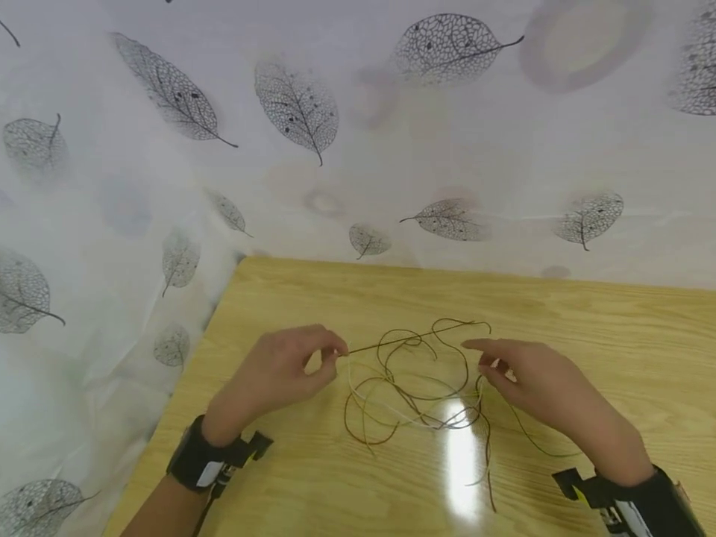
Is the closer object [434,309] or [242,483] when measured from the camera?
[242,483]

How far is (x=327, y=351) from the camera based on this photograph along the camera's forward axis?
17.45 inches

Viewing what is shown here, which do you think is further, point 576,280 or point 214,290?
point 214,290

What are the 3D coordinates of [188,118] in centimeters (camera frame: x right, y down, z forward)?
(-22.4, -22.1, 45.7)

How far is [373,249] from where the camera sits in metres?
0.663

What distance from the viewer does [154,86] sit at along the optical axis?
427 millimetres

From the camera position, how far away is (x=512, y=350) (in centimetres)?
39.6

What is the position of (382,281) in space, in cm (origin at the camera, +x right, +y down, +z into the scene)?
(4.6, 2.8, 68.2)

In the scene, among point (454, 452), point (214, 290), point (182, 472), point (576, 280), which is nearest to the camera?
point (182, 472)

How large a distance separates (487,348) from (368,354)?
0.715ft

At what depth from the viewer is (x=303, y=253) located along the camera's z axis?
71.9 centimetres

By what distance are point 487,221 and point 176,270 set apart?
1.676 ft

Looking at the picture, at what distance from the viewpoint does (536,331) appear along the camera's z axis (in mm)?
583

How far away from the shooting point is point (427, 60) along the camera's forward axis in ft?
1.177

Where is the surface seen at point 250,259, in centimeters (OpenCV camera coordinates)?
(-23.5, -2.2, 75.7)

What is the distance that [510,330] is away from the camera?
58.7 cm

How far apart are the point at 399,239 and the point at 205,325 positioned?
0.408m

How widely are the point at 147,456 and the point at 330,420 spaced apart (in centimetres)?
29.1

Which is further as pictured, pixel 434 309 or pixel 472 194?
pixel 434 309

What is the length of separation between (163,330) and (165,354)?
0.148 ft

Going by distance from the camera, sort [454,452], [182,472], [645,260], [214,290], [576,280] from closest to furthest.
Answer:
[182,472] → [454,452] → [645,260] → [576,280] → [214,290]

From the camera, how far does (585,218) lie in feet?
1.664

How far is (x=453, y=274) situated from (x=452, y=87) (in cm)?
36.9
